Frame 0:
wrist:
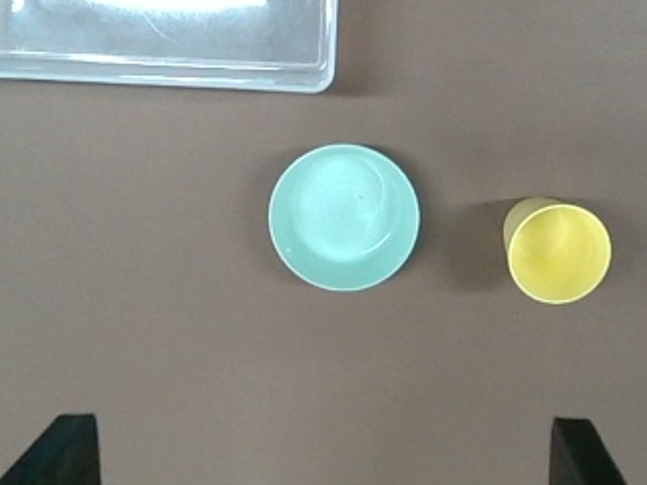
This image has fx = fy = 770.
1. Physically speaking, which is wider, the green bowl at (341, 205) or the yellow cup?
the green bowl
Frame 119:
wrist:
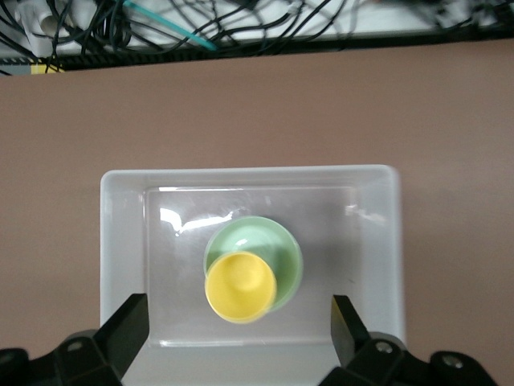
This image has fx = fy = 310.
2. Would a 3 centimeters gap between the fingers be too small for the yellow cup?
yes
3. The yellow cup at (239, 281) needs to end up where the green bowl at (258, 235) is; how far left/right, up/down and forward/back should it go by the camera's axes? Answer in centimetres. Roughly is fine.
2 centimeters to the right, 4 centimeters up, 7 centimeters forward
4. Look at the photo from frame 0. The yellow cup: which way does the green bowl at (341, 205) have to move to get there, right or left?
right
